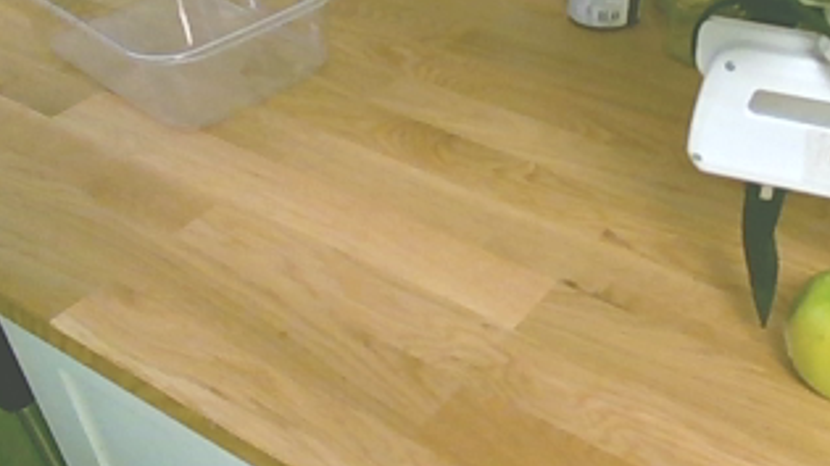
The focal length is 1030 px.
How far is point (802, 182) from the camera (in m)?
0.527
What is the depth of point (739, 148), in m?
0.530
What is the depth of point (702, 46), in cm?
52.5
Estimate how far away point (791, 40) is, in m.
0.503
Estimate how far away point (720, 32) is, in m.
0.517
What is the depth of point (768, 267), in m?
0.569
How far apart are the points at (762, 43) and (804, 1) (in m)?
0.117
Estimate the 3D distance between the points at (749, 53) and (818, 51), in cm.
3.2
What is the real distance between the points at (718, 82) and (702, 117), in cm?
2.1
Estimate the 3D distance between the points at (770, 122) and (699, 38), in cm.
5.6
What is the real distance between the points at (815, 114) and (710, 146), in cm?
5.6
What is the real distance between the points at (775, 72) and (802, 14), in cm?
3.0
